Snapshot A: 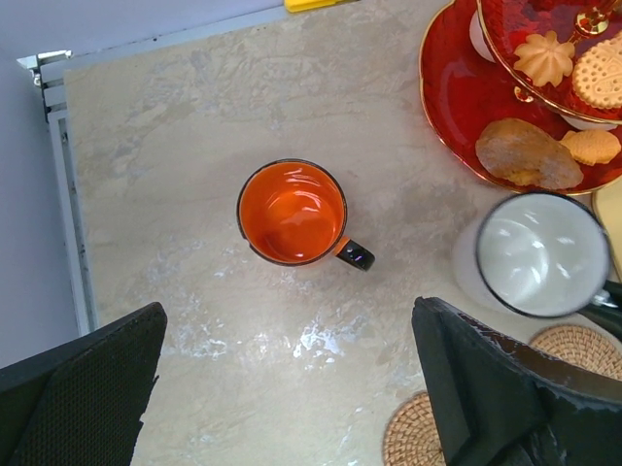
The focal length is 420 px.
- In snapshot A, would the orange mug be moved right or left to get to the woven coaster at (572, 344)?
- Right.
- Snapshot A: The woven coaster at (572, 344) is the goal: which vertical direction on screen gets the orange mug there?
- Down.
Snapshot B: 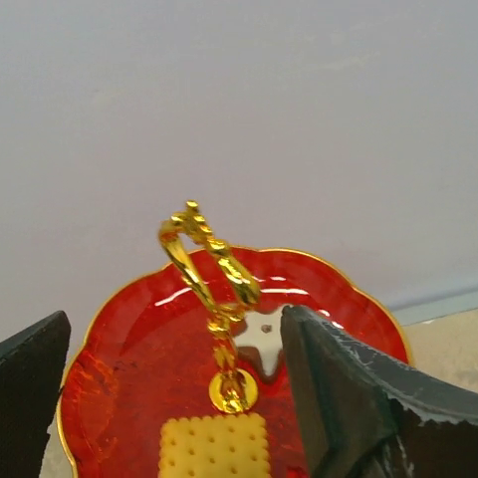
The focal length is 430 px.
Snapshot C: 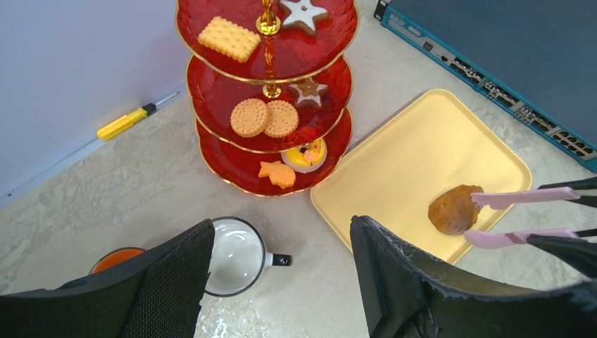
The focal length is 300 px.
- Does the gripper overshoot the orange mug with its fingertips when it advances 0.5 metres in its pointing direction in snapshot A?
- Yes.
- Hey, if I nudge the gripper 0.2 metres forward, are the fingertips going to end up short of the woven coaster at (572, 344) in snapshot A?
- No.
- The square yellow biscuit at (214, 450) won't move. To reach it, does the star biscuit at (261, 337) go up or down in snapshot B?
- Down.
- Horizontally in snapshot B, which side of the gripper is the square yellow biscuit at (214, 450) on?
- Right.
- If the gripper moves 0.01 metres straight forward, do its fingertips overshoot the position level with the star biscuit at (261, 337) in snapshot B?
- No.
